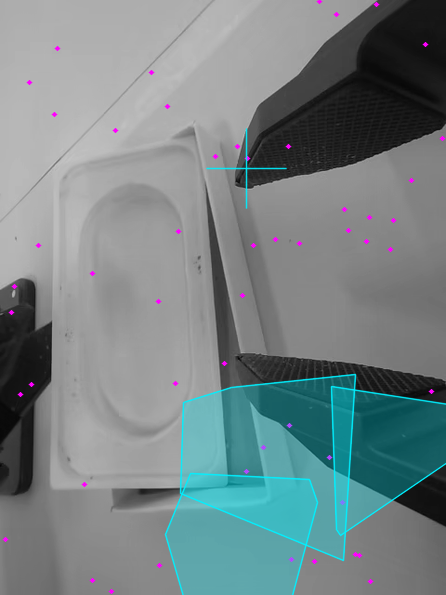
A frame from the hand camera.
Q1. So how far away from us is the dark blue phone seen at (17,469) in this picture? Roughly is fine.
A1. 10 inches.

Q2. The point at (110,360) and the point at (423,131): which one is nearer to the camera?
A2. The point at (423,131).

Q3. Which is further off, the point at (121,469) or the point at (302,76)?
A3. The point at (121,469).

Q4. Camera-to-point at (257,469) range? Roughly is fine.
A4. 6 inches.

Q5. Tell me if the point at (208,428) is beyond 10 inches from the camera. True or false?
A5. False.

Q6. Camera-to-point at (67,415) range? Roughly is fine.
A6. 7 inches.

